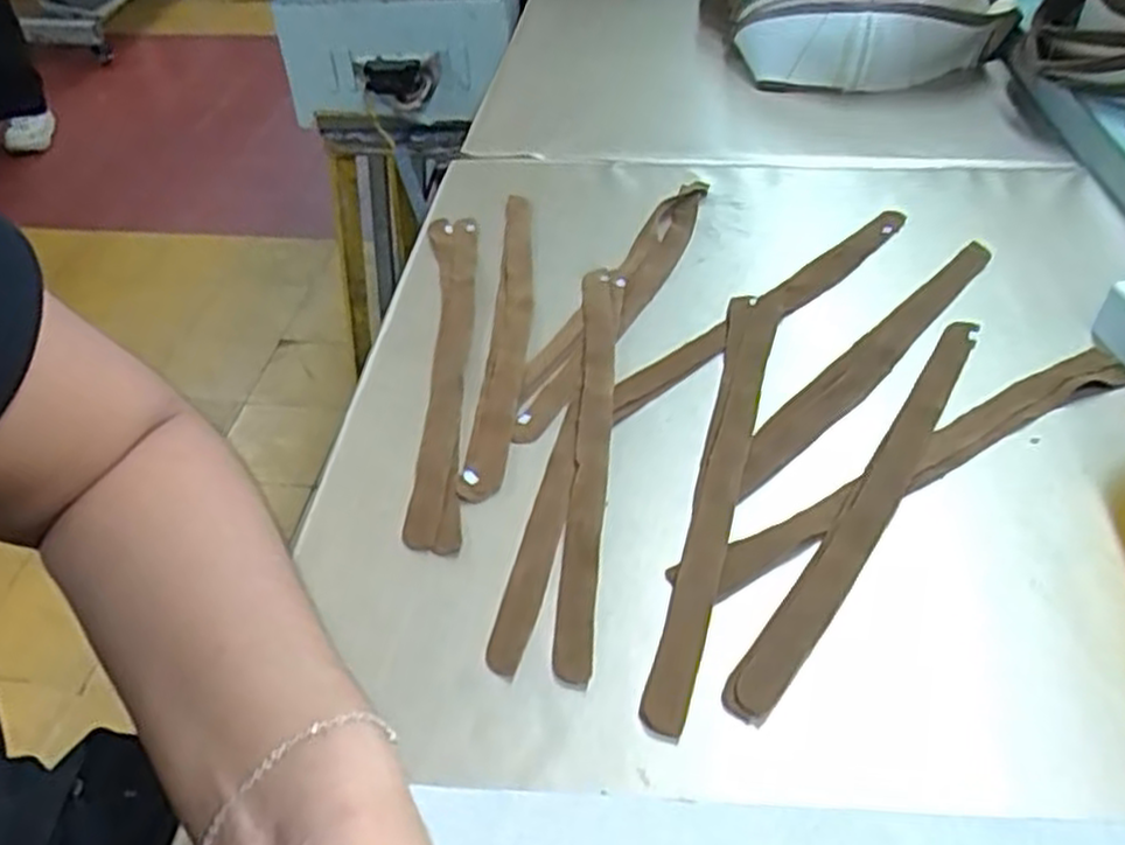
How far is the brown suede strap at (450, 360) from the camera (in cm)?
54.9
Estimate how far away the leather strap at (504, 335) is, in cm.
56.6
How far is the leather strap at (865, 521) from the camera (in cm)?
45.6
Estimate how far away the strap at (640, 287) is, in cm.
59.0
